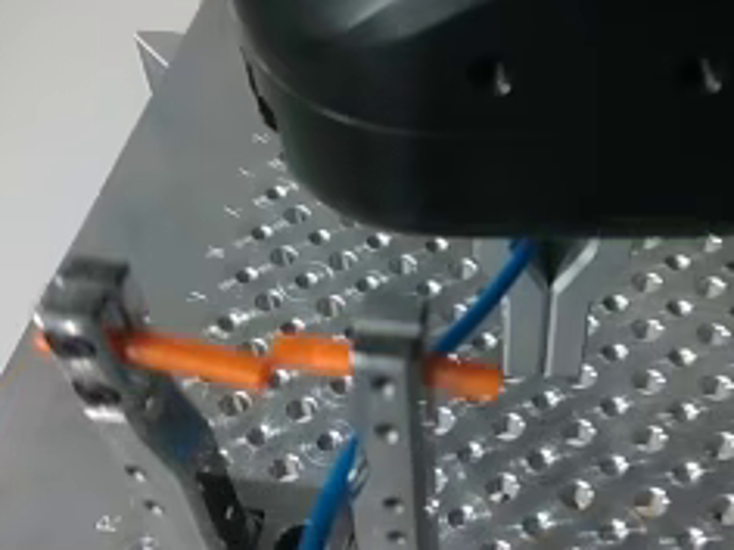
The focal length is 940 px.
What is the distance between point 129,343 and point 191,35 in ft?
1.144

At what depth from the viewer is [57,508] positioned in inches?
10.43

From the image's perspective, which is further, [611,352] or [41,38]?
[41,38]

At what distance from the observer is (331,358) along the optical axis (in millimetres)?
83

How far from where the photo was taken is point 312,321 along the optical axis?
0.300m

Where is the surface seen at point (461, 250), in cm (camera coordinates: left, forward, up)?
(-3.2, 31.5, 0.8)

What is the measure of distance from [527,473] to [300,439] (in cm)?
6.5

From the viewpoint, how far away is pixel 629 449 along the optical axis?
259mm

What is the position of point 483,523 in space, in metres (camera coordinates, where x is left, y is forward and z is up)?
(-0.031, 0.249, -0.066)

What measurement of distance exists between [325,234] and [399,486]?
0.780 ft

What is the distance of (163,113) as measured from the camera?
0.378 metres

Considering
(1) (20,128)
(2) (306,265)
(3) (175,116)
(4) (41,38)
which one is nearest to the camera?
(2) (306,265)

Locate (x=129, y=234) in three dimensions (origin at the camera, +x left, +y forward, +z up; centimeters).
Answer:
(8.0, 33.4, 1.4)

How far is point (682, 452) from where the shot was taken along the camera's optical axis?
257mm

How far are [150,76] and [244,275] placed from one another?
6.12 inches

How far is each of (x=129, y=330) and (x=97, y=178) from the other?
306mm

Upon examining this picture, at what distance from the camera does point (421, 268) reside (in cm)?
31.1

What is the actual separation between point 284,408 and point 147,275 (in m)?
0.074

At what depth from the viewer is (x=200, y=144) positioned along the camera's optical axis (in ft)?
1.194

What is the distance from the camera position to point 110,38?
45.5cm

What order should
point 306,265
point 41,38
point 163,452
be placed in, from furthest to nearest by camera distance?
point 41,38 → point 306,265 → point 163,452

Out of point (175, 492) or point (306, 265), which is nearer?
point (175, 492)

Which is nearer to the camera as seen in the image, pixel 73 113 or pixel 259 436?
pixel 259 436
